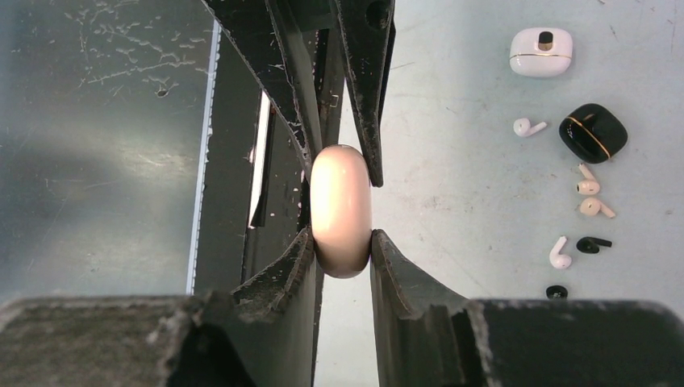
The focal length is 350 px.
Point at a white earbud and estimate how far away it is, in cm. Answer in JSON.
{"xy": [523, 131], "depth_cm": 33.4}
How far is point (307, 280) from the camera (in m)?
0.107
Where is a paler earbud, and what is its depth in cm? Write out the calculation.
Location: (592, 205)
Opposite edges: (580, 205), (609, 208)
Apparent span = sqrt((609 - 580)^2 + (208 - 205)^2) = 29 px
Actual span: about 2.8 cm
Depth = focal length * actual span / apparent span = 350 * 2.8 / 29 = 33.8 cm
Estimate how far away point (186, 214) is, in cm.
40.6
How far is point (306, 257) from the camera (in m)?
0.110
